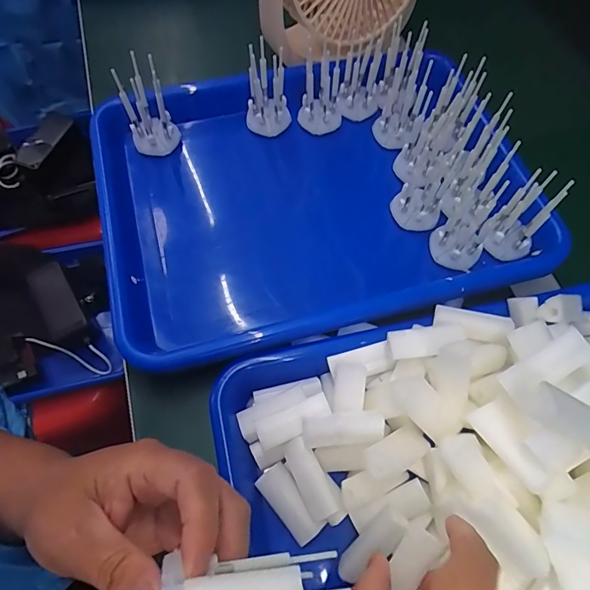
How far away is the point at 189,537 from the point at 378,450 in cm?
10.7

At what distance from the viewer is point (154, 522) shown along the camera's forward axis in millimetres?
221

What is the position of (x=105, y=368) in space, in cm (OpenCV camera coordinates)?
(-28.1, 10.8, 63.4)

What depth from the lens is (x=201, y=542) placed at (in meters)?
0.170

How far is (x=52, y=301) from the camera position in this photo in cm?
61.6

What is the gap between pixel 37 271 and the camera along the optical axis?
0.633 metres

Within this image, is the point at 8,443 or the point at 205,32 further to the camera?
the point at 205,32

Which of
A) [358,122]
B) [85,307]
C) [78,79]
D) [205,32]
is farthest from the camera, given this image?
[78,79]

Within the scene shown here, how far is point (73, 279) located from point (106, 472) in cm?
60.1

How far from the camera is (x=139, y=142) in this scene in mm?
364

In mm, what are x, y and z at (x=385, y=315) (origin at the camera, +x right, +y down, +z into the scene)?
(63, 14, 296)

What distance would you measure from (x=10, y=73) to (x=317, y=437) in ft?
3.146

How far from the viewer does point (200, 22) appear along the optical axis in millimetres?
565

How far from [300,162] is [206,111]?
96 millimetres

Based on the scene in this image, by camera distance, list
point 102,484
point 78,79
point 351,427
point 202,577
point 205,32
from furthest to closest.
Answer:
point 78,79 > point 205,32 > point 351,427 > point 102,484 > point 202,577

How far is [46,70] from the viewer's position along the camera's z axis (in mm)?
834

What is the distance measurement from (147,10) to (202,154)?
0.255 meters

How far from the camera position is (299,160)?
0.402 m

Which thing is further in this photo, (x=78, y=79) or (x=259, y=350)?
(x=78, y=79)

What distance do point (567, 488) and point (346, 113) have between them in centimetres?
32.8

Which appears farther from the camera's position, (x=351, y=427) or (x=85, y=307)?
(x=85, y=307)

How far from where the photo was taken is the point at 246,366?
27.8 cm

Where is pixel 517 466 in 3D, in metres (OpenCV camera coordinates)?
(0.113, 0.087, 0.217)
